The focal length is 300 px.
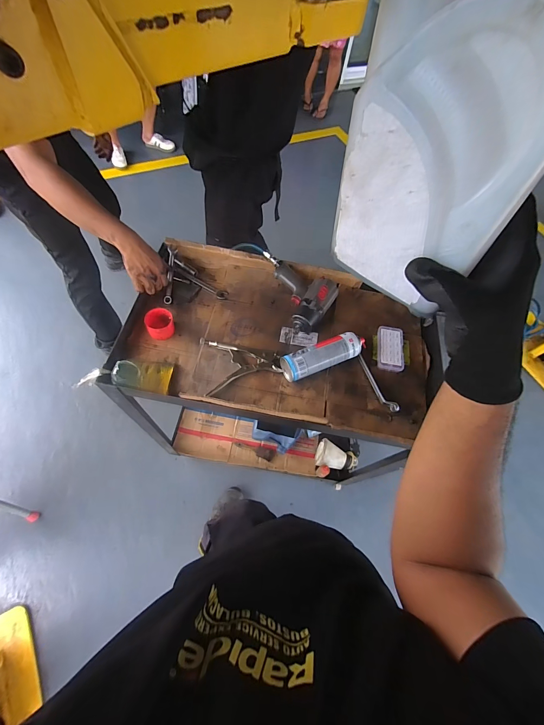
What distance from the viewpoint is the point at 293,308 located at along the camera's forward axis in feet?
2.848

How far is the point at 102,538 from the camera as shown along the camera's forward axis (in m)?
1.292

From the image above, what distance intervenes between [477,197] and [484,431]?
0.194 meters

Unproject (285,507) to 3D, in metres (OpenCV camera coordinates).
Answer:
(0.063, 0.664, 1.392)

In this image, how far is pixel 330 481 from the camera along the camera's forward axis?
1.394m

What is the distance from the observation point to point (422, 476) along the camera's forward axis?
0.315 meters

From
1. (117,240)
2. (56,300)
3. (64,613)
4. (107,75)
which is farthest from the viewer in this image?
(56,300)

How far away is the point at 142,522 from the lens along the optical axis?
1.339 meters

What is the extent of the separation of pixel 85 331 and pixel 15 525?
0.932m

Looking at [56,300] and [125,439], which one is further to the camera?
[56,300]

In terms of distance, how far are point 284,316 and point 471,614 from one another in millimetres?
701

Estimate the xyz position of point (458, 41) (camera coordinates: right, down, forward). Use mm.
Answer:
(99, -170, 161)

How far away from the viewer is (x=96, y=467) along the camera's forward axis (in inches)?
54.66

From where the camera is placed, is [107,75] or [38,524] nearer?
[107,75]

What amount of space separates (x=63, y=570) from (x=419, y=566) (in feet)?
4.906

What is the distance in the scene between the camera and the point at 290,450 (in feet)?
4.788

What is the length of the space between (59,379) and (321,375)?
1444 millimetres

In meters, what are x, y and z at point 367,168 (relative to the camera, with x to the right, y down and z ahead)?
(0.071, -0.144, 0.226)

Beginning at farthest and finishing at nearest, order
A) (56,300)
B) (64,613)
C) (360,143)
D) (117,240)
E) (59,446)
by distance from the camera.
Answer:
(56,300) > (59,446) > (64,613) > (117,240) > (360,143)

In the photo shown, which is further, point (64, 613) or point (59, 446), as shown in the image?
point (59, 446)

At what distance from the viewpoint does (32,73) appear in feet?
0.549

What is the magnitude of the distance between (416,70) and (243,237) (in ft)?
3.321

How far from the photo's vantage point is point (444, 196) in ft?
0.668
